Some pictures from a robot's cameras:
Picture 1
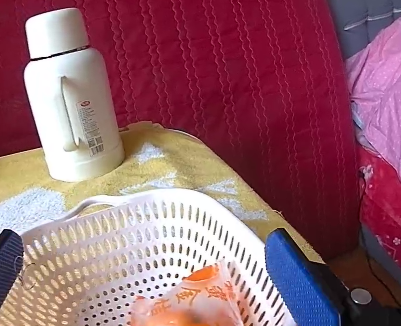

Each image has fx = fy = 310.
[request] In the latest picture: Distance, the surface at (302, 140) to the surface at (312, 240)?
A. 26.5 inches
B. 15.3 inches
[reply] B
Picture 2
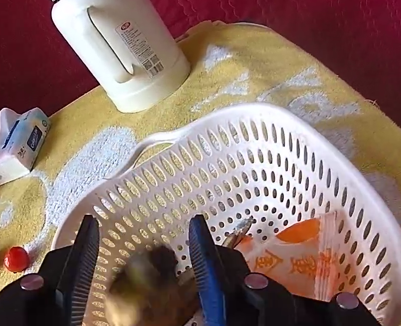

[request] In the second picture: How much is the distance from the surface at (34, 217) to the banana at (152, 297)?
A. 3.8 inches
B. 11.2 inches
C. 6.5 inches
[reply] B
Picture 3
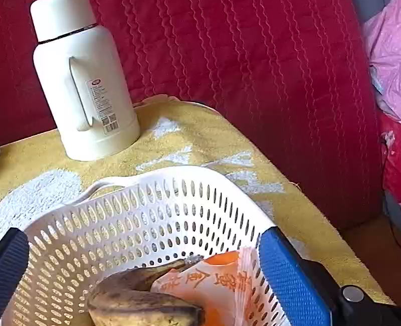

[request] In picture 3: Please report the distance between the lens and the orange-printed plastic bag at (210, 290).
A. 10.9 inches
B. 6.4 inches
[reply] B
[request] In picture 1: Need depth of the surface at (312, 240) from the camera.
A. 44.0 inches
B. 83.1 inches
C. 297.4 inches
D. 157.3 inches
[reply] A
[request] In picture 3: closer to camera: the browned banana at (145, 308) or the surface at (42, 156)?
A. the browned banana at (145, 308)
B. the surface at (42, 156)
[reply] A
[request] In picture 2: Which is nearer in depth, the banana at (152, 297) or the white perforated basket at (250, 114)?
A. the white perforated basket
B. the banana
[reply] B
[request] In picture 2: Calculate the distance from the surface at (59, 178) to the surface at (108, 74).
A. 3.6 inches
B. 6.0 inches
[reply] B
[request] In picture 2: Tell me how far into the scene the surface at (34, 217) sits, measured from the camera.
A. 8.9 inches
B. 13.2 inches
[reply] B
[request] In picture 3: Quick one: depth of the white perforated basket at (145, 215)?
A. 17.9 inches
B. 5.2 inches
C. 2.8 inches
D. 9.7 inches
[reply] D
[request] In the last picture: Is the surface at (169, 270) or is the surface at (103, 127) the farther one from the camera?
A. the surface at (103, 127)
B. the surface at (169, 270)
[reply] A
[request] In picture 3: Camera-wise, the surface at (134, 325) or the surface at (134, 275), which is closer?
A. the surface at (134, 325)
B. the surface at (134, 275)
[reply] A
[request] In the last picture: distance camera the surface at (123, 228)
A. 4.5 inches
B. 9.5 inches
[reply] B
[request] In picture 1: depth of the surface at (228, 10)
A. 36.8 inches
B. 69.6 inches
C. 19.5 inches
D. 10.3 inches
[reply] A
